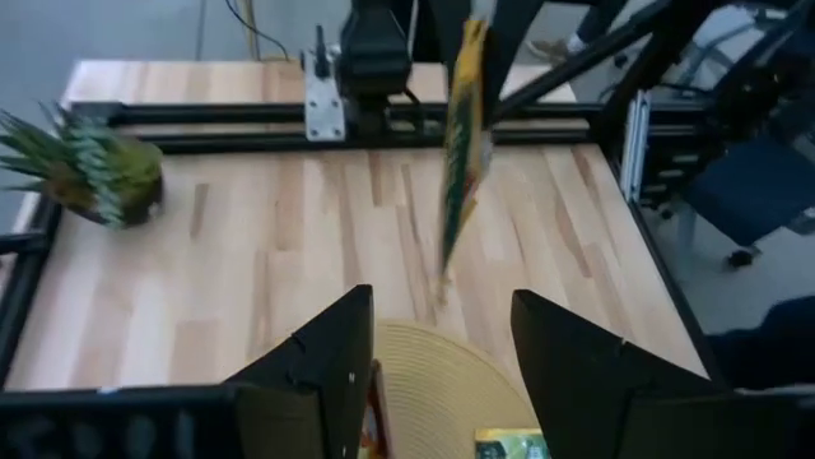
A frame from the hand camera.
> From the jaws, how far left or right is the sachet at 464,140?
0.5 centimeters to the right.
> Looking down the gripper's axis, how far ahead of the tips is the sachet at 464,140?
About 2.6 centimeters.
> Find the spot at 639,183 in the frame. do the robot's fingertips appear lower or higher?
Lower.
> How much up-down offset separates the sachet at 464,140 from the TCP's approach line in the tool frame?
3.9 centimeters up.
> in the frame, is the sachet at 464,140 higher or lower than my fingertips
Higher.
